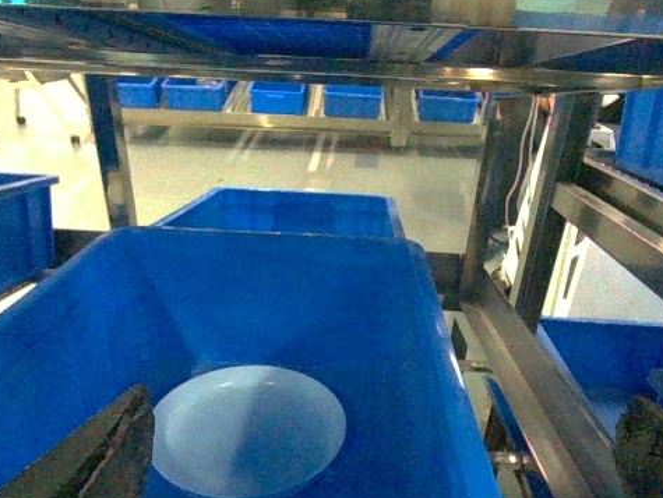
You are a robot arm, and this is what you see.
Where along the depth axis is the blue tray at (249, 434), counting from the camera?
20.7 inches
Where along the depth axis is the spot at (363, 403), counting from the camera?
22.8 inches
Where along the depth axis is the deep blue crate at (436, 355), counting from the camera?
15.1 inches
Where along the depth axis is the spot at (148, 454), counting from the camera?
3.9 inches
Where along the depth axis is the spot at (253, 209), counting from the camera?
41.0 inches
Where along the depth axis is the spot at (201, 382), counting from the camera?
22.6 inches
